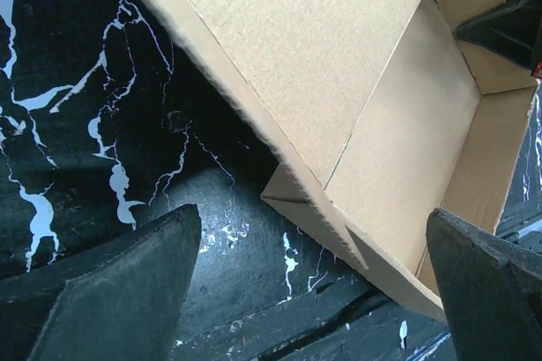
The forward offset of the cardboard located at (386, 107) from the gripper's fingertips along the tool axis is 0.155 m.
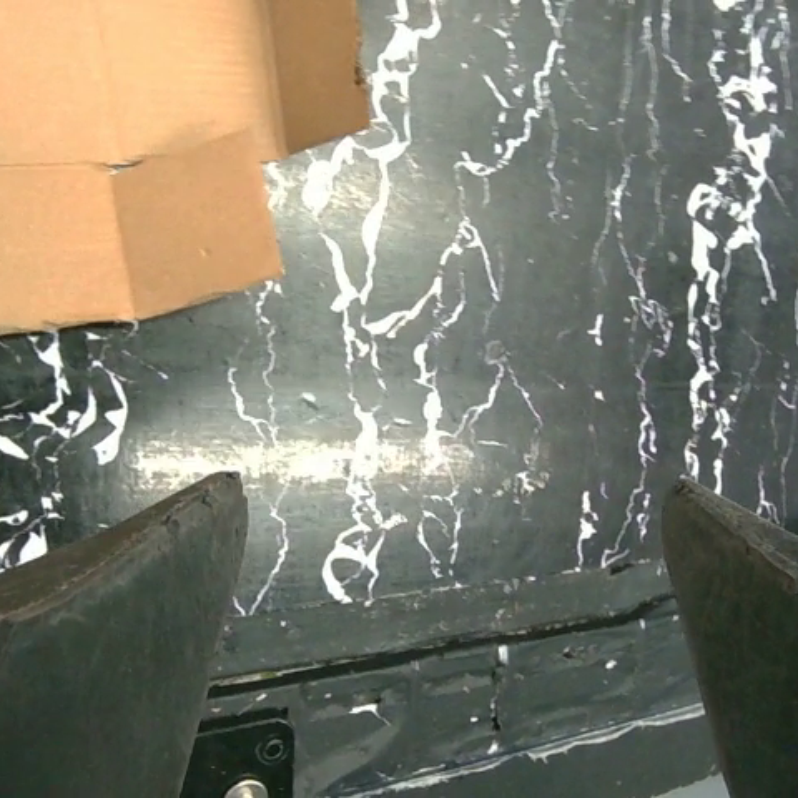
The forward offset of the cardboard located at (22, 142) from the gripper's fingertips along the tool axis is 0.147 m.
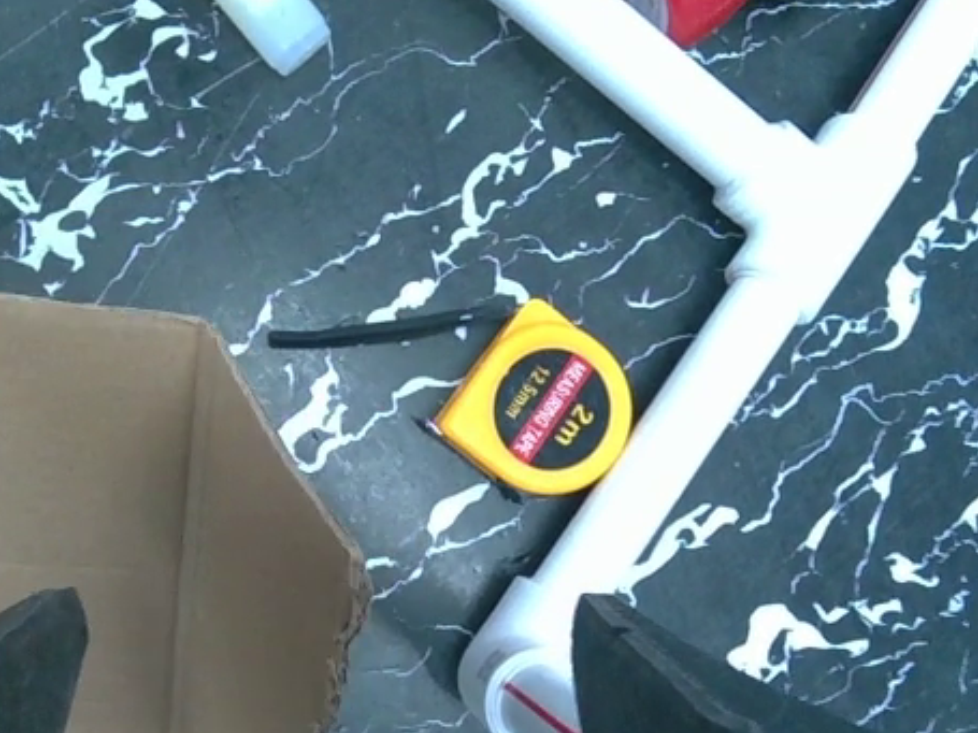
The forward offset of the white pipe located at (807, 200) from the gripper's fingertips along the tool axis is 0.191 m.
